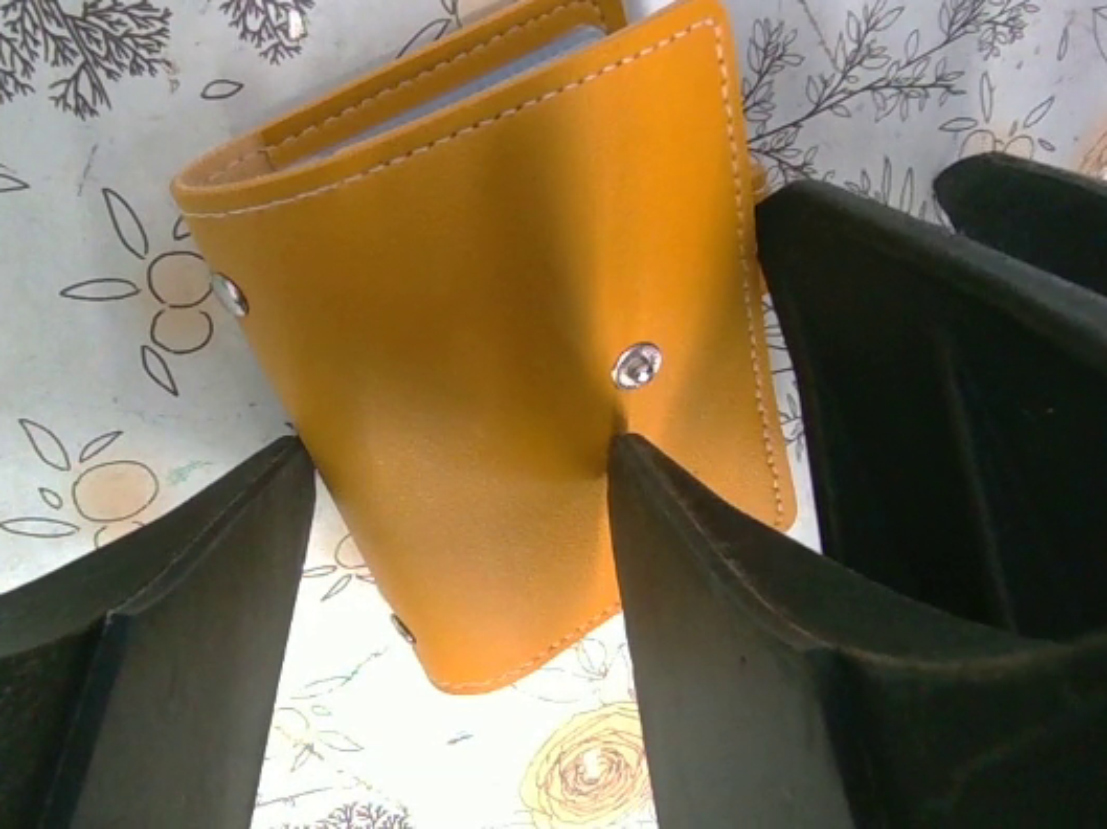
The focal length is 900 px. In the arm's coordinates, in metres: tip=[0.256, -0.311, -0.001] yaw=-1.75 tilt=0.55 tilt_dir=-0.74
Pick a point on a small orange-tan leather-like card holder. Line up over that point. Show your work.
Small orange-tan leather-like card holder: pixel (476, 237)
Where the gripper would land: (457, 449)
Error right in the image ≈ -0.002 m
Error up in the image ≈ 0.041 m
Image right, in the arm's axes = (cos(yaw), sin(yaw)) = (cos(-1.75), sin(-1.75)) = (-0.178, -0.984)
Image up, in the arm's axes = (-sin(yaw), cos(yaw)) = (0.984, -0.178)
Move = error right × image right + error up × image up = -0.002 × (-0.178, -0.984) + 0.041 × (0.984, -0.178) = (0.041, -0.005) m
New position = tip + move = (0.256, -0.311) + (0.041, -0.005) = (0.297, -0.316) m
Length of the move = √(0.041² + (-0.005)²) = 0.041 m
Lined up before the move (within 0.02 m)? 0.041 ≥ 0.02, so no
